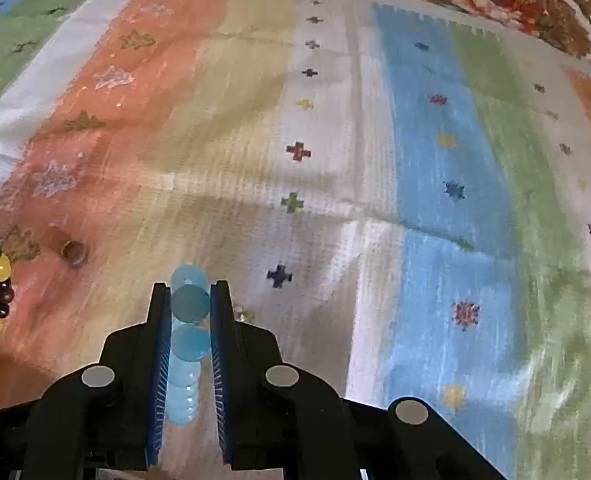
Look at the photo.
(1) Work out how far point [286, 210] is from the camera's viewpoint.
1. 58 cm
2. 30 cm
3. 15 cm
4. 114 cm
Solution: 2
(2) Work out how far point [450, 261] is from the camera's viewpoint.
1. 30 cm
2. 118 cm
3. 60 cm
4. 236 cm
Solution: 1
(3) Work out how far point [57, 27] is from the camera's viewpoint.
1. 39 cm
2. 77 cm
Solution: 1
